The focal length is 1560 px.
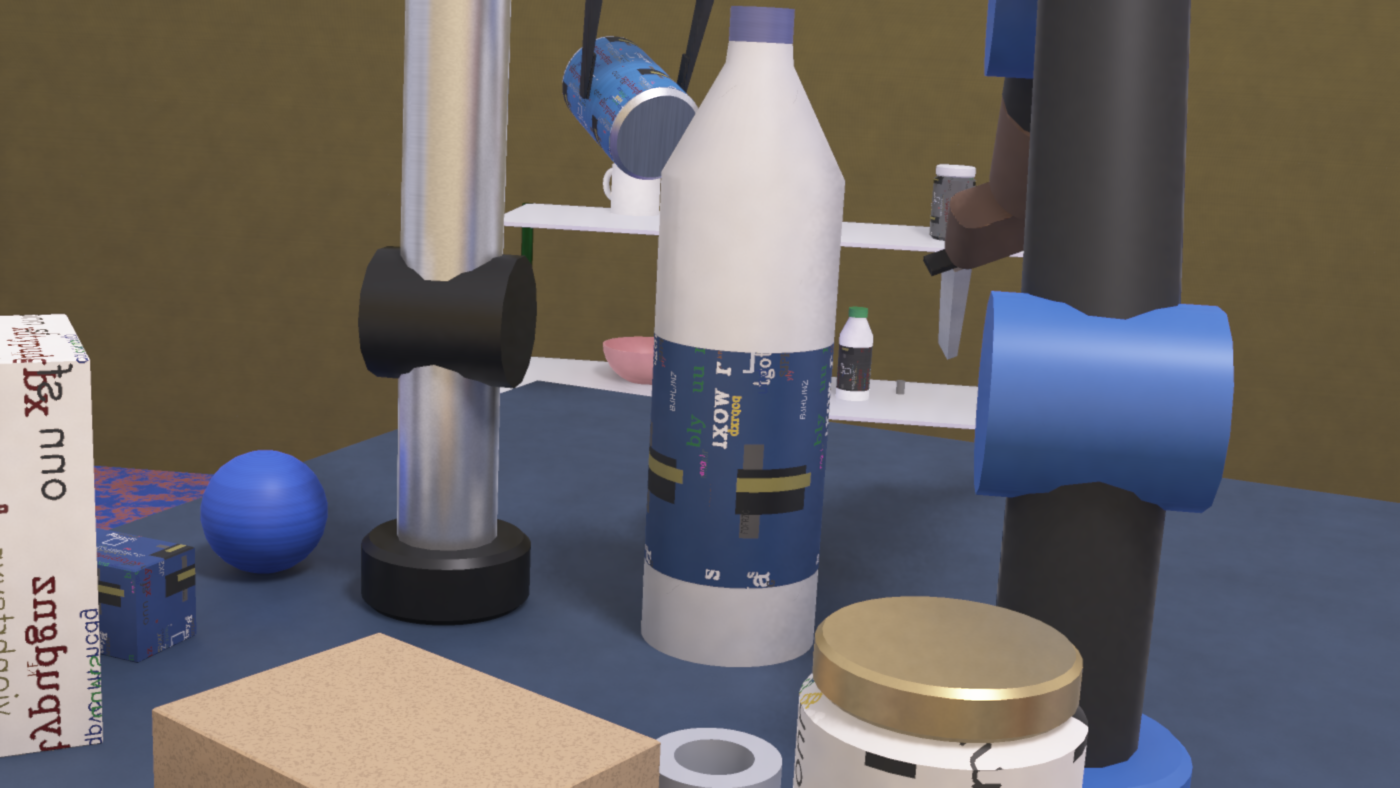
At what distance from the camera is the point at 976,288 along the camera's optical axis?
11.442 ft

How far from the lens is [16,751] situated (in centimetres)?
62.8

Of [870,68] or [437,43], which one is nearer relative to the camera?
[437,43]

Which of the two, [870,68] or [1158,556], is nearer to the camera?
[1158,556]

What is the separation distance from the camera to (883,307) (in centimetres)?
351.6

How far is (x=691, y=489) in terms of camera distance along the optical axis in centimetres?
74.4

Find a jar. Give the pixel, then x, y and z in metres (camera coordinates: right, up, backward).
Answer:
(940, 699), at (0.062, -0.079, -0.405)

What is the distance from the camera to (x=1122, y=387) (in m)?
0.548

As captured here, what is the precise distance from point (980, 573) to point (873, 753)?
1.698 feet

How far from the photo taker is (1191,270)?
3436mm

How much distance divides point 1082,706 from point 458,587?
0.333 meters

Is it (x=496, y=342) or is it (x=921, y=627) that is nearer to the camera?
(x=921, y=627)

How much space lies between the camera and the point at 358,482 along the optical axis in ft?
3.400

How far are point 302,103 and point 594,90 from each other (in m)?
2.545

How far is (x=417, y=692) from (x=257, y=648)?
19.9 centimetres

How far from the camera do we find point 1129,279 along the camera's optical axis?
0.566 metres

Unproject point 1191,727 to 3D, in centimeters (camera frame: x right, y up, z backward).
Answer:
(22.4, -15.2, -71.4)

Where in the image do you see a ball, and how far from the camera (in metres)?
(264, 512), 0.820 metres

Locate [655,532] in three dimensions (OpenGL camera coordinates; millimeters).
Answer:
(-22, -68, -766)
